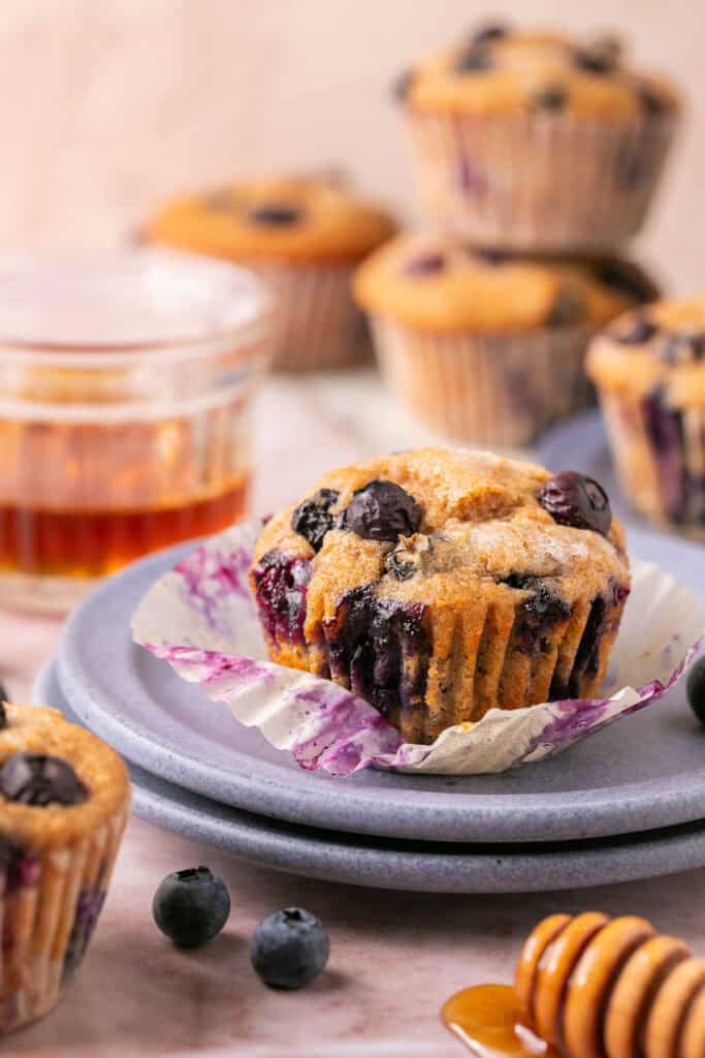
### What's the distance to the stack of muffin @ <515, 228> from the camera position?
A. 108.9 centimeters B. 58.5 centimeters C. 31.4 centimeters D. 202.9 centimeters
B

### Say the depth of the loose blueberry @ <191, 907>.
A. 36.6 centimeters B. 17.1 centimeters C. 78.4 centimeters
A

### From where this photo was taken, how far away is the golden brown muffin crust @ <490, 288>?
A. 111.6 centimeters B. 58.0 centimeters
B

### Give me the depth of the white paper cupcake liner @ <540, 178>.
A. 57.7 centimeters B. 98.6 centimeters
A

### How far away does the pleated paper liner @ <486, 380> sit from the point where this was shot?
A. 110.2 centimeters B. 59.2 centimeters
B

